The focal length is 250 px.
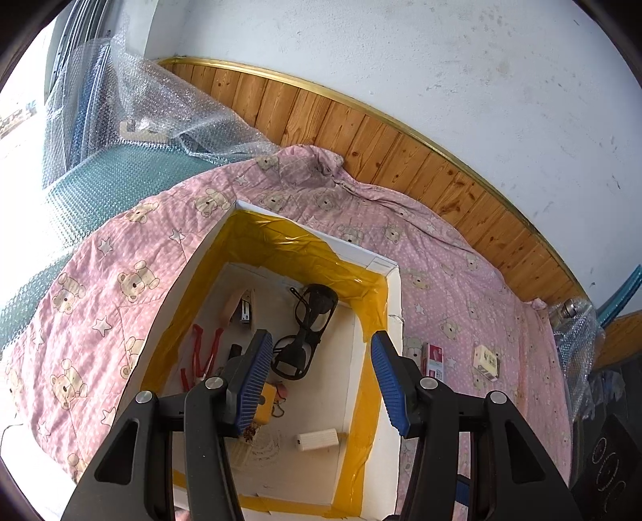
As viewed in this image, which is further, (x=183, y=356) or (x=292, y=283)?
(x=292, y=283)

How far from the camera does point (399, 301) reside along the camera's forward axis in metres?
0.268

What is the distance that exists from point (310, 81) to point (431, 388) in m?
0.658

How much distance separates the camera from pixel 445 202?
0.589 meters

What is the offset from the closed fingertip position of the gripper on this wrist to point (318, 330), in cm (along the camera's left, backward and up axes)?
(0.3, -20.4, -4.6)

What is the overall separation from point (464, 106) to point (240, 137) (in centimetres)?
55.6

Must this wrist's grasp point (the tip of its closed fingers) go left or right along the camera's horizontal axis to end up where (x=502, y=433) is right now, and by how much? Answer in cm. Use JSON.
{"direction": "right", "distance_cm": 5.4}

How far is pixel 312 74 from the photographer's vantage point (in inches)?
18.28

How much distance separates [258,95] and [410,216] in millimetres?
525

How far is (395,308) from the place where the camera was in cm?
26.8

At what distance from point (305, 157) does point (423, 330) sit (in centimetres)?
45.6

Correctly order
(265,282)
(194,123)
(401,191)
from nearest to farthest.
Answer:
(265,282), (194,123), (401,191)

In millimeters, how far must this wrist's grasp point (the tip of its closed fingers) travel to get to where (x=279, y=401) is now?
186

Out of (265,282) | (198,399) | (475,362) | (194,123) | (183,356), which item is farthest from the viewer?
(194,123)

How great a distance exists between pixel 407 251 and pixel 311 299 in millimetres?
307

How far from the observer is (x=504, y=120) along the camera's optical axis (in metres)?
0.386

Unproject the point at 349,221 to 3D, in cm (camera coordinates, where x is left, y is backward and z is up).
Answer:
(-6.1, -51.3, 10.5)

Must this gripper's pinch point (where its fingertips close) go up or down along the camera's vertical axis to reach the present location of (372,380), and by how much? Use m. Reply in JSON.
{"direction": "down", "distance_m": 0.088}

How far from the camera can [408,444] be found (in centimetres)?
29.1

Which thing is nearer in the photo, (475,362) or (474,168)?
(475,362)

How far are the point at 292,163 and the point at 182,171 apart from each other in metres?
0.259

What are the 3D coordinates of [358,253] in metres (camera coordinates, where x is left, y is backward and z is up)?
(-0.048, -0.308, 0.022)

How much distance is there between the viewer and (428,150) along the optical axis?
514mm

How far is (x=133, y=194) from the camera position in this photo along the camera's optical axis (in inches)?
15.05

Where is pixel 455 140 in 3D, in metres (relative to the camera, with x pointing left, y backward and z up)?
(-0.330, -0.477, 0.323)

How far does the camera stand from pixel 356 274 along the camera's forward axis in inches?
13.13

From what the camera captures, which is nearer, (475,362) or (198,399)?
(198,399)
